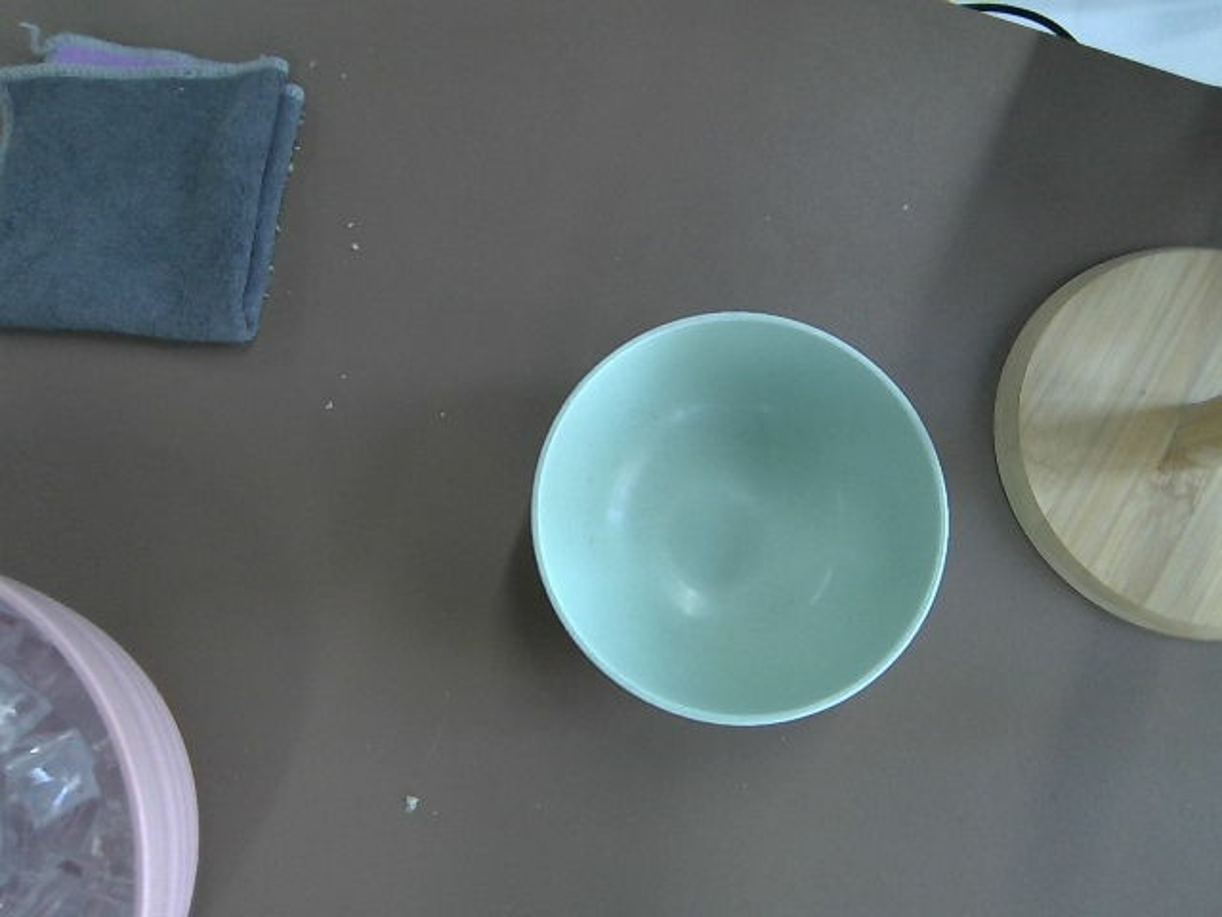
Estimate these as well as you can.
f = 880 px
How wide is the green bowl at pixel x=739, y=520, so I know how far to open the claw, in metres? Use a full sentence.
Side to side, the width of the green bowl at pixel x=739, y=520 is about 0.134 m.

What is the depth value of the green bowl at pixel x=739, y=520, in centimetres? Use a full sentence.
The camera sees the green bowl at pixel x=739, y=520 at a depth of 33.5 cm.

